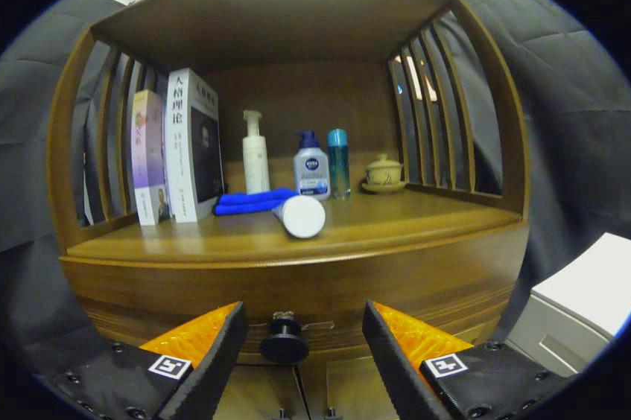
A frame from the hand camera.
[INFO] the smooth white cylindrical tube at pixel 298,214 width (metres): 0.04
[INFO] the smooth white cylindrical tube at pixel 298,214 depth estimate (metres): 0.21
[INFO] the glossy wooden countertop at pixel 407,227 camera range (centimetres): 22
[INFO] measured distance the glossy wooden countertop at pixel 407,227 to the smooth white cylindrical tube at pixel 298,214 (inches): 4
